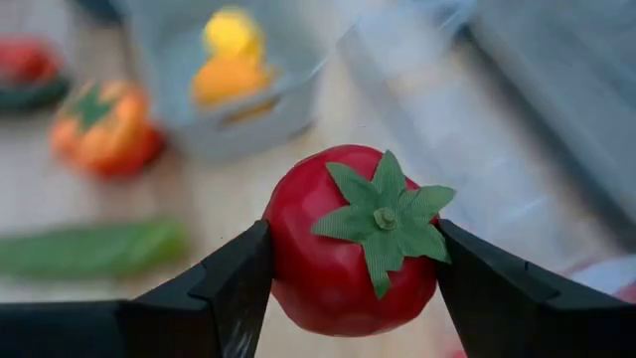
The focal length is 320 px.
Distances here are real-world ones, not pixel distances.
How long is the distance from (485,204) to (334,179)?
23.8 cm

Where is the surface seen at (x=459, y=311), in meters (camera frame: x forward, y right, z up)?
(0.087, 0.037, -0.036)

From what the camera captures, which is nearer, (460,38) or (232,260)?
(232,260)

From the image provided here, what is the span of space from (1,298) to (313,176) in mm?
302

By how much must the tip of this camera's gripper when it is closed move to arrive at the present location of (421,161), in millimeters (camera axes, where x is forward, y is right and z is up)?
(195, 84, 36)

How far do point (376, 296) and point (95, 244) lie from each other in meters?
0.228

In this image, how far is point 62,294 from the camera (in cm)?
25.2

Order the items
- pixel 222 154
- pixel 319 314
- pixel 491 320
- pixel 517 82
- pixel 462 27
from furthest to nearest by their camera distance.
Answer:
pixel 462 27 > pixel 517 82 > pixel 222 154 > pixel 319 314 > pixel 491 320

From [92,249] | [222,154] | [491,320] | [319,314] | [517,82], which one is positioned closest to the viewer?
[491,320]

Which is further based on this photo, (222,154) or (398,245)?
(222,154)

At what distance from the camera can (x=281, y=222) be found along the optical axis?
98 millimetres

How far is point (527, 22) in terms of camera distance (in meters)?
0.352

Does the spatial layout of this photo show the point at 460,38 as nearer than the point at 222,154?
No

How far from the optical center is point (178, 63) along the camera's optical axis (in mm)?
350

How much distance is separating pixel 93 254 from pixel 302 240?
21.0 cm

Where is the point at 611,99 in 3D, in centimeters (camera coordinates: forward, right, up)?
(31.5, 28.5, 7.8)

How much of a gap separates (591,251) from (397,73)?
24.0 centimetres

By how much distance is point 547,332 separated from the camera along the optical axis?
58 millimetres

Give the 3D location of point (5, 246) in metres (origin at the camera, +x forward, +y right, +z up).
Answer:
(0.235, -0.231, -0.049)

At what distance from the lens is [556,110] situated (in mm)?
305

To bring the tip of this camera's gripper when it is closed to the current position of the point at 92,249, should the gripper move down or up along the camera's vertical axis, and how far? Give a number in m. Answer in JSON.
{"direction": "down", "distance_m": 0.031}

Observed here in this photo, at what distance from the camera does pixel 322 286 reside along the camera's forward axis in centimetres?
8.8

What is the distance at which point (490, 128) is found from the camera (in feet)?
1.049

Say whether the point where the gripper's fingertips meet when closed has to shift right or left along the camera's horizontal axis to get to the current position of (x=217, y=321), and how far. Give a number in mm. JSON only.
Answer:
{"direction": "left", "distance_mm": 31}

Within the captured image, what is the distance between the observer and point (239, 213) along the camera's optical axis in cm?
28.1

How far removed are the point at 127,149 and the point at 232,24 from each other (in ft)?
0.502

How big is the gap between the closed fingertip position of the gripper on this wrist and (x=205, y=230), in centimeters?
20.0
